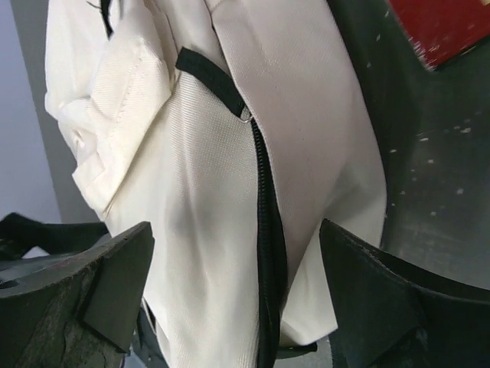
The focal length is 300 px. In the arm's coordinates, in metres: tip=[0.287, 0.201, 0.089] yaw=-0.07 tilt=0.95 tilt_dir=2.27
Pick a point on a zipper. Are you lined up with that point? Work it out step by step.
Zipper: at (269, 231)
Spot straight below the gripper: (237, 227)
Gap right in the image ≈ 0.026 m
Gap up in the image ≈ 0.008 m
Image right, in the arm's axes = (cos(yaw), sin(yaw)) = (cos(-0.07), sin(-0.07)) = (0.998, -0.070)
Image up, in the arm's axes = (-sin(yaw), cos(yaw)) = (0.070, 0.998)
Move = gap right × image right + gap up × image up = 0.026 × (0.998, -0.070) + 0.008 × (0.070, 0.998) = (0.027, 0.006) m
New position = tip + move = (0.287, 0.201) + (0.027, 0.006) = (0.314, 0.207) m
Distance to move = √(0.027² + 0.006²) = 0.028 m
Lined up (within 0.02 m)? 0.028 ≥ 0.02, so no
